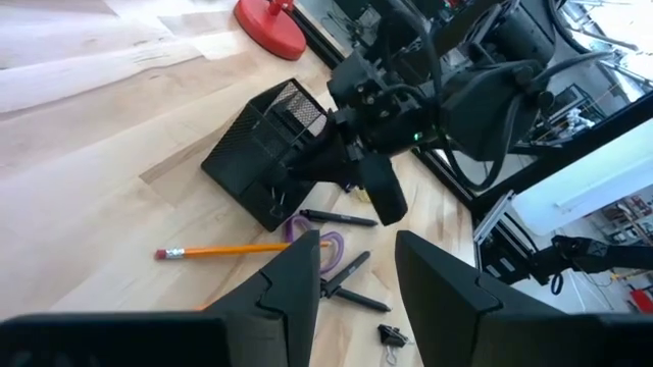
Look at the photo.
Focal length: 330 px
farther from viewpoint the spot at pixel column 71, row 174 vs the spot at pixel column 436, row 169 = The spot at pixel column 436, row 169.
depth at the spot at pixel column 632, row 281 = 4.060 m.
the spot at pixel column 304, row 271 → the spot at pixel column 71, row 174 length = 0.247 m.
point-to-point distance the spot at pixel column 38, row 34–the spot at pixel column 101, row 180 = 0.152 m.
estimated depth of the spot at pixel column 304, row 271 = 0.076 m.
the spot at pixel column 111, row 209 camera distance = 0.243 m.
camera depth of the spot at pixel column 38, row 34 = 0.281 m.
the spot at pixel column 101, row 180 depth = 0.249 m.
